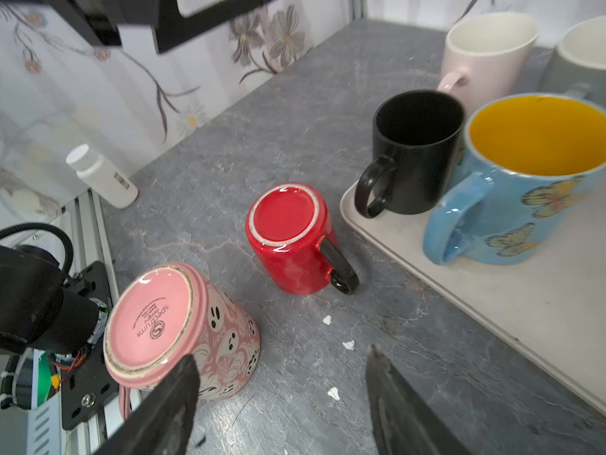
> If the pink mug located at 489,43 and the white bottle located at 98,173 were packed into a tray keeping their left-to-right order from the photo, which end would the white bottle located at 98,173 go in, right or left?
Left.
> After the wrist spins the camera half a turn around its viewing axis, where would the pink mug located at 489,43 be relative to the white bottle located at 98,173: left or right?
Left.
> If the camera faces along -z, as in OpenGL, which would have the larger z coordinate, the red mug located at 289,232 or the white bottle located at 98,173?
The red mug.
